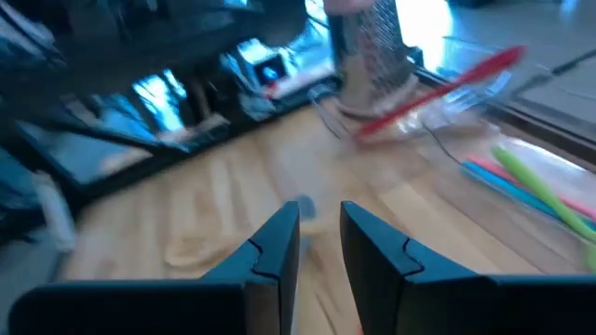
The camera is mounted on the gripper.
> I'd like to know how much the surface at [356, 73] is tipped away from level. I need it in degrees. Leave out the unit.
89
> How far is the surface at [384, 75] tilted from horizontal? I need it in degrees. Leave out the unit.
87
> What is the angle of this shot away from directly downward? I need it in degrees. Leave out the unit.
52
